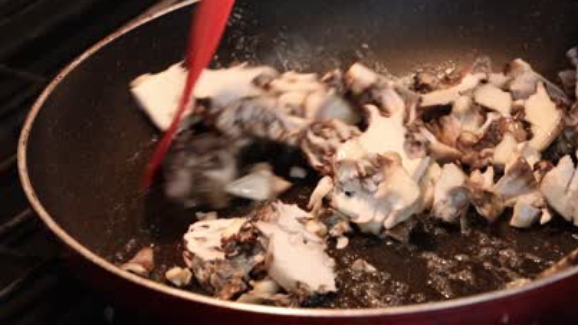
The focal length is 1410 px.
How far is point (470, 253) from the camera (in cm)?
58.0
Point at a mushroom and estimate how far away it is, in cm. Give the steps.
Location: (206, 87)
Edge pixels: (135, 98), (276, 75)
Apparent size = sqrt((276 - 135)^2 + (98 - 75)^2) = 143 px
Real size: about 6.5 cm
Depth = focal length * real size / apparent size = 1410 * 6.5 / 143 = 64.1 cm
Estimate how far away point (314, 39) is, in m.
0.69
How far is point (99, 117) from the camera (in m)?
0.64
